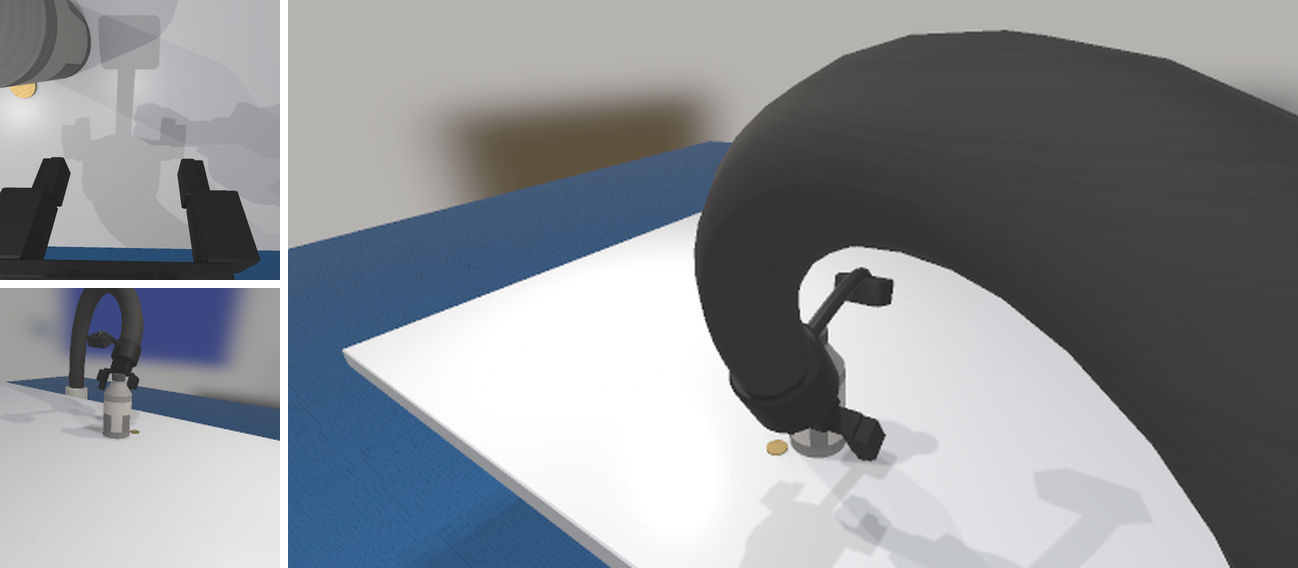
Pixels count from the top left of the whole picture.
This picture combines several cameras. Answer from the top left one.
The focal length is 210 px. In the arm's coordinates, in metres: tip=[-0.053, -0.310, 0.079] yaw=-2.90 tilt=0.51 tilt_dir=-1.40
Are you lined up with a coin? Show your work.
Coin: at (24, 90)
Where the gripper would land: (126, 128)
Offset right in the image ≈ -0.091 m
Offset up in the image ≈ 0.036 m
Image right, in the arm's axes = (cos(yaw), sin(yaw)) = (cos(-2.90), sin(-2.90)) = (-0.971, -0.239)
Image up, in the arm's axes = (-sin(yaw), cos(yaw)) = (0.239, -0.971)
Move = offset right · image right + offset up · image up = -0.091 · (-0.971, -0.239) + 0.036 · (0.239, -0.971) = (0.097, -0.013) m
Goal = tip + move = (-0.053, -0.310) + (0.097, -0.013) = (0.044, -0.323) m
Length of the move = √(0.097² + (-0.013)²) = 0.098 m
Lined up (within 0.02 m)? 0.098 ≥ 0.02, so no
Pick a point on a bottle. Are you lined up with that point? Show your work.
Bottle: at (14, 42)
Where the gripper would land: (126, 128)
Offset right in the image ≈ -0.039 m
Offset up in the image ≈ 0.064 m
Image right, in the arm's axes = (cos(yaw), sin(yaw)) = (cos(-2.90), sin(-2.90)) = (-0.971, -0.239)
Image up, in the arm's axes = (-sin(yaw), cos(yaw)) = (0.239, -0.971)
Move = offset right · image right + offset up · image up = -0.039 · (-0.971, -0.239) + 0.064 · (0.239, -0.971) = (0.053, -0.053) m
Goal = tip + move = (-0.053, -0.310) + (0.053, -0.053) = (0.000, -0.363) m
Length of the move = √(0.053² + (-0.053)²) = 0.075 m
Lined up (within 0.02 m)? 0.075 ≥ 0.02, so no
